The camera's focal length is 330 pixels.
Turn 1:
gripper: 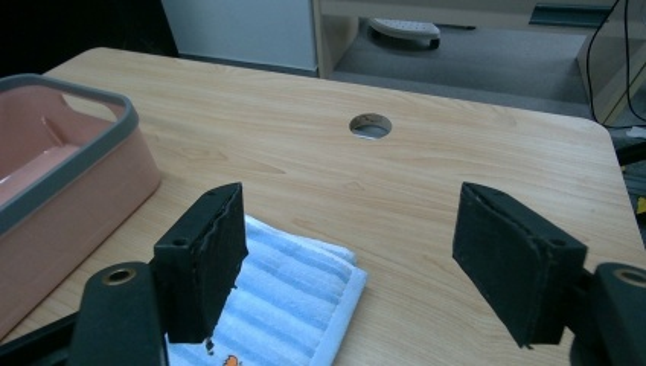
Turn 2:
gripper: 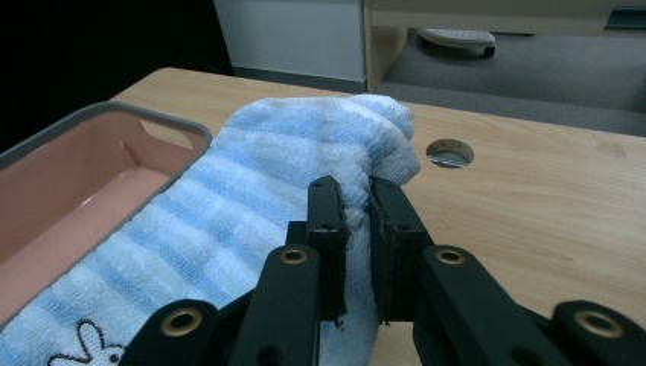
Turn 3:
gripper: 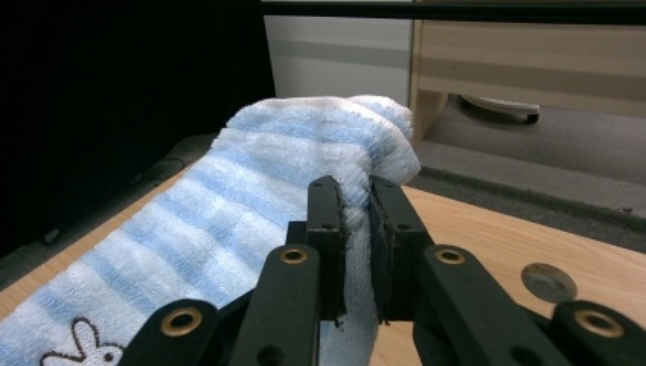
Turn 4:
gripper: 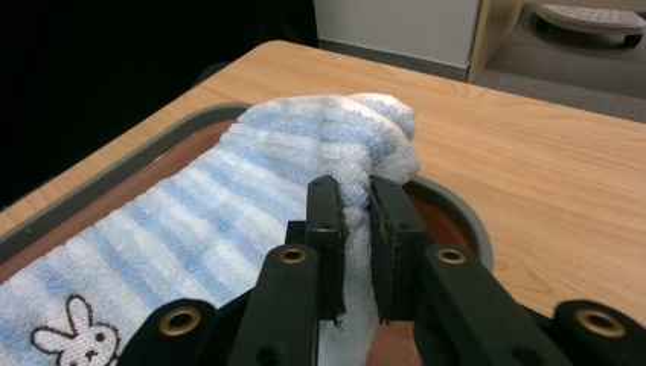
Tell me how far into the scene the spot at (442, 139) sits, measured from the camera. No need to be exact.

29 cm

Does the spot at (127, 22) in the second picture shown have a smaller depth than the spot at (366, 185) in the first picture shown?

no

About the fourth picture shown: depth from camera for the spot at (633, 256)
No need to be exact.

20 cm

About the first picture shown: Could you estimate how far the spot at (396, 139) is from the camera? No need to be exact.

37 cm

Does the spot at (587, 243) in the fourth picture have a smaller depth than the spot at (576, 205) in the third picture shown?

yes

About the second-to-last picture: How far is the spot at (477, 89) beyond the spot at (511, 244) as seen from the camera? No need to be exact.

87 cm

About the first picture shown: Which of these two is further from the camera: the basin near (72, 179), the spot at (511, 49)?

the spot at (511, 49)

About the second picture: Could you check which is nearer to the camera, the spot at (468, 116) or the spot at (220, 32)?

the spot at (468, 116)

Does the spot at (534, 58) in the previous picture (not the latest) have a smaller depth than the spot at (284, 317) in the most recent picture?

no

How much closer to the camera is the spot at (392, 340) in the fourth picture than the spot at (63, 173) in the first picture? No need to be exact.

6 cm

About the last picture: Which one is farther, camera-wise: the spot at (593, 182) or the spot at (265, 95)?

the spot at (265, 95)

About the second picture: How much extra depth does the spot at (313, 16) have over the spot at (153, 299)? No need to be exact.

129 cm

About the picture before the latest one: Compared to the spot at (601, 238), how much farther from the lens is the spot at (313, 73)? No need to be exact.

47 cm

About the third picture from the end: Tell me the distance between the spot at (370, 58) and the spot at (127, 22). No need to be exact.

102 cm

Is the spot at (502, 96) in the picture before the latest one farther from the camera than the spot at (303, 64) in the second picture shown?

no

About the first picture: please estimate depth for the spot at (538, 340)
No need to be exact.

7 cm

